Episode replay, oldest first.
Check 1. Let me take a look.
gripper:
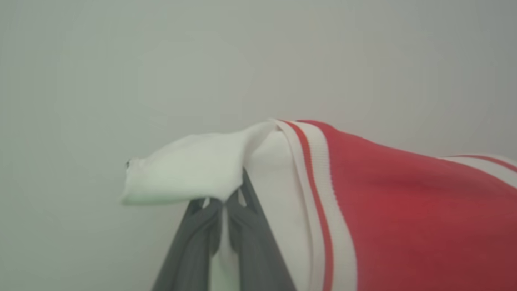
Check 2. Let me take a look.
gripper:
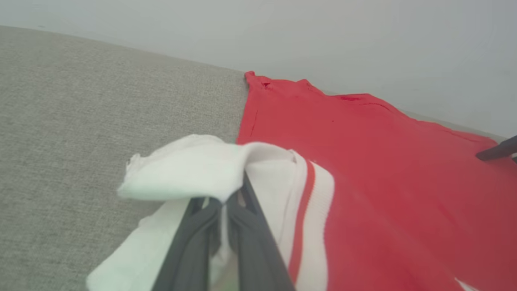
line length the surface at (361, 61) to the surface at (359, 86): 5.6 cm.
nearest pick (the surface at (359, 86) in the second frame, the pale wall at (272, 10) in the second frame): The pale wall at (272, 10) in the second frame.
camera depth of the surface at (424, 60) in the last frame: 54.4 cm.
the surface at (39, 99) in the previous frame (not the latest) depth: 17.5 cm.
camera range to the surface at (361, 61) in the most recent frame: 53.7 cm.
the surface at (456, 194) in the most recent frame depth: 25.9 cm.
